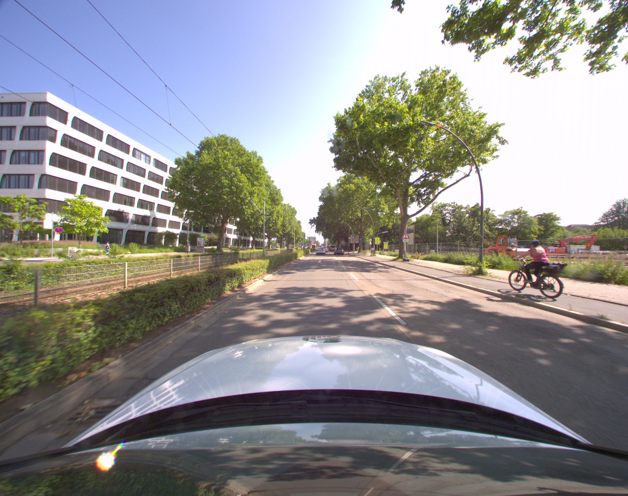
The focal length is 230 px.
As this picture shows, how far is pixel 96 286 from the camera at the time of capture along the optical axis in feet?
27.0

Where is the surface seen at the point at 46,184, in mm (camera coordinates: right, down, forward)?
(-40387, -9163, 34947)

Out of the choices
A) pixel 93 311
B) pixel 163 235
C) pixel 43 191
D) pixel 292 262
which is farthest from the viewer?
pixel 163 235

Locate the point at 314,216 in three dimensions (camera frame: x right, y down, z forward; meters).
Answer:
(-1.37, -9.77, 77.41)

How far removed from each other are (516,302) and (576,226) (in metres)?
95.2

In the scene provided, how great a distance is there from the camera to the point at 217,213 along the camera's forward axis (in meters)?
49.9

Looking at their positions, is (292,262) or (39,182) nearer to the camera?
(292,262)

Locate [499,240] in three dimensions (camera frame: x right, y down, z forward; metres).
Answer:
(21.59, -0.76, 27.94)

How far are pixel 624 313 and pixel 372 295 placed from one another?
560 cm

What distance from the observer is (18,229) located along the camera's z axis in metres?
28.1

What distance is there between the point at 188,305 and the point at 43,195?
158 ft

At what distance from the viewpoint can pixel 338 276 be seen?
11.7 m

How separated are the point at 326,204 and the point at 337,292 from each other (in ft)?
139

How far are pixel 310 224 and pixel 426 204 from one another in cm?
5556

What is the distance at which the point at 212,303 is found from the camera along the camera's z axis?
6.09 metres

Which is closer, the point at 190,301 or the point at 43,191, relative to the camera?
the point at 190,301

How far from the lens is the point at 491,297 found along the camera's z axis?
7.39 meters

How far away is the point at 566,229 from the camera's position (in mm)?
52141

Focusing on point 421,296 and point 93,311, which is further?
point 421,296

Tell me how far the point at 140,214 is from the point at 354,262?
173ft

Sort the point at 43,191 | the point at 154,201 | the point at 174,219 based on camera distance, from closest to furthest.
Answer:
the point at 43,191 < the point at 154,201 < the point at 174,219

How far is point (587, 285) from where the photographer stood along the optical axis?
8.59 meters

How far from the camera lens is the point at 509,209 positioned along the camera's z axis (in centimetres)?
5326
